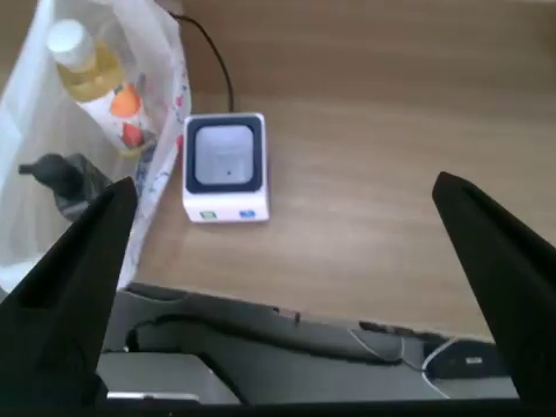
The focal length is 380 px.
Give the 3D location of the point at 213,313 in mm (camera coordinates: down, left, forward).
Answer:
(314, 193, 1128)

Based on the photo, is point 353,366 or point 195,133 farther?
point 353,366

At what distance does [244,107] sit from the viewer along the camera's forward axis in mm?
496

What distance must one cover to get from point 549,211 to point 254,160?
35.7 centimetres

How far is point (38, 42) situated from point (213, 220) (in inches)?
10.71

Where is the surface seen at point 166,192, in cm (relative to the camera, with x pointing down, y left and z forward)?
(-2.0, 14.1, 47.0)

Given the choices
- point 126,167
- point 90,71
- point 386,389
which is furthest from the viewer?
point 386,389

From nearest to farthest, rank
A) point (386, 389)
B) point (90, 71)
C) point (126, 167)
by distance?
point (90, 71)
point (126, 167)
point (386, 389)

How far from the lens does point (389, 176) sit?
0.477m

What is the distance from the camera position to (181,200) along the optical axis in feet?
1.526

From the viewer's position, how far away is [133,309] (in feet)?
3.709

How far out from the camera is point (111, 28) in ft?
1.471

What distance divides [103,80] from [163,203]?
0.514 ft

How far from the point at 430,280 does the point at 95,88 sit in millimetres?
419

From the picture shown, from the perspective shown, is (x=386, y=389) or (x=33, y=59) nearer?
(x=33, y=59)

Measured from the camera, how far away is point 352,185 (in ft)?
1.551

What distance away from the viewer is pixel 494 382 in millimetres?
1019

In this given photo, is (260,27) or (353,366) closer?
(260,27)

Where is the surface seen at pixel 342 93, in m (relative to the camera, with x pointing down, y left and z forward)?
(-0.152, -0.084, 0.504)

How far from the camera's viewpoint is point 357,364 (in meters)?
1.078

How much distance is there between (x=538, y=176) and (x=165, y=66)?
481 millimetres

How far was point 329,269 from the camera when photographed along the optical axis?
44.0 cm

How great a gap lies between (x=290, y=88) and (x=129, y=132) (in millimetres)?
214
